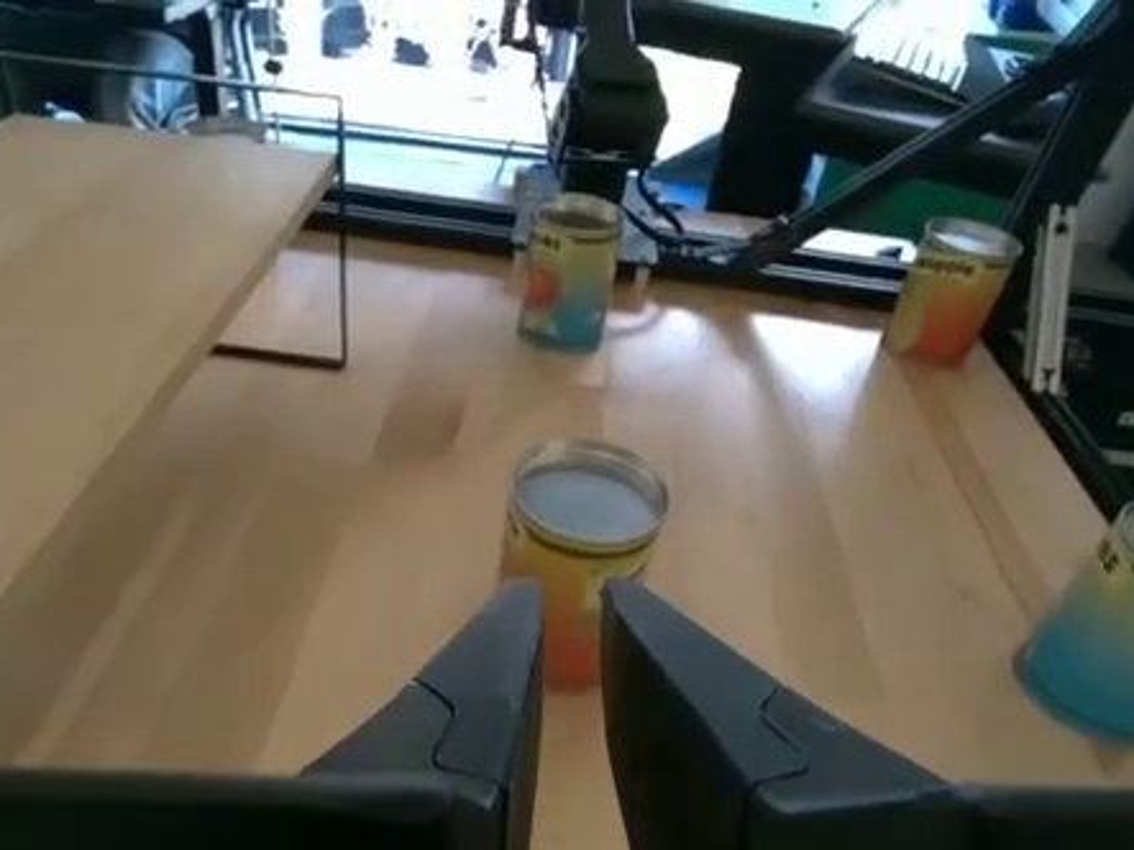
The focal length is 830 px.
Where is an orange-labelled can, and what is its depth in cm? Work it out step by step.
Position in the image: (971, 252)
Edge pixels: (924, 359), (979, 224)
Apparent span = √((979 - 924)² + (359 - 224)²) = 146 px
Physical span ≈ 10.6 cm
Distance = focal length × physical span / apparent span = 830 × 10.6 / 146 = 60.3 cm
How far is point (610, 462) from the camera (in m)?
0.363
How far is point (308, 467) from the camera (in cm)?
49.5
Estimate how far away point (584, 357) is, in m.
0.622
